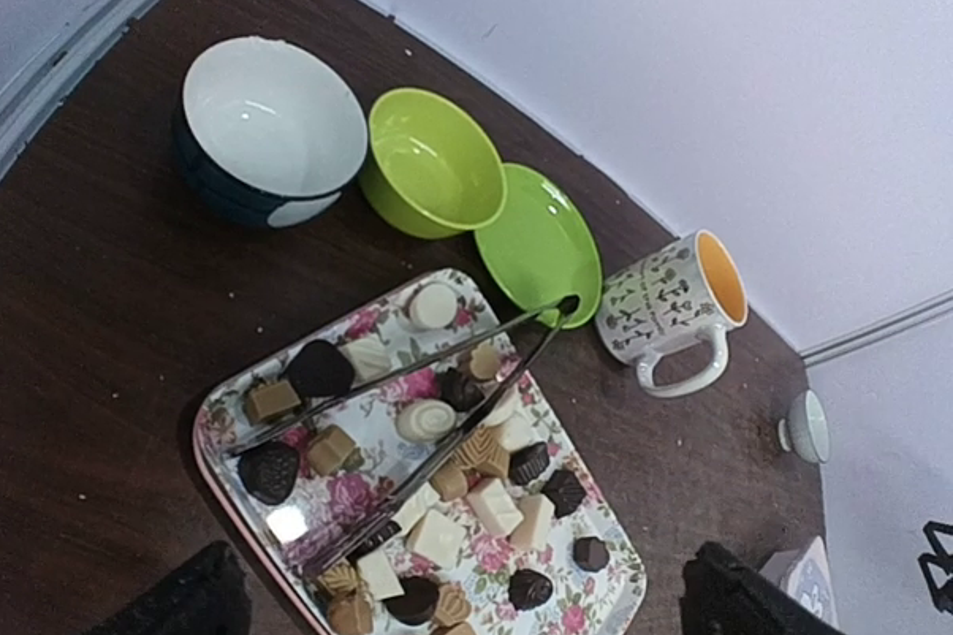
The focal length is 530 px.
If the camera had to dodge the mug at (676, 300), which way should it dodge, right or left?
left
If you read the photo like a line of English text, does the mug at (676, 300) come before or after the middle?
after
